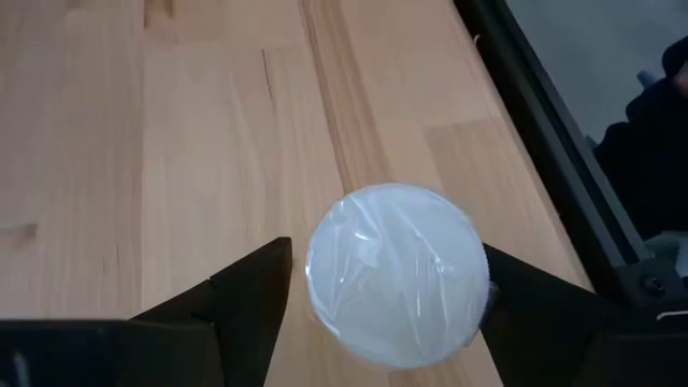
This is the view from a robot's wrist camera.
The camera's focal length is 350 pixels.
[request] Quick one: fingertip distance to the white cap at (398, 274)? [millimeters]
[reply] 25
